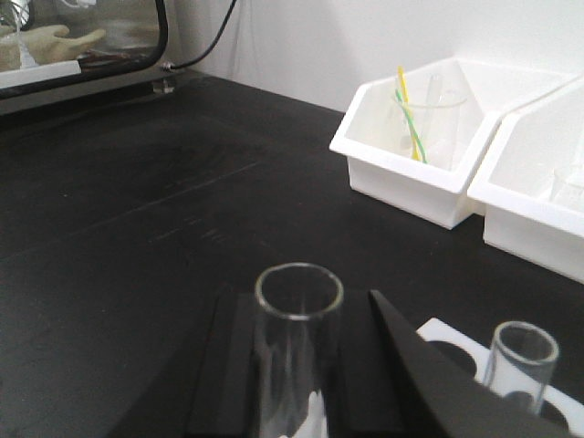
**What depth would a depth sensor at the camera report for pixel [370, 190] in mm?**
Around 514 mm.

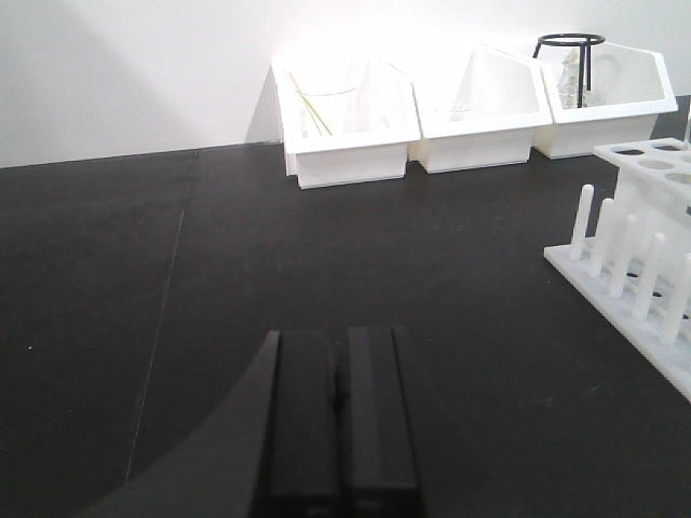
**What depth would a depth sensor at the camera report for pixel [172, 194] in mm?**
Around 646 mm.

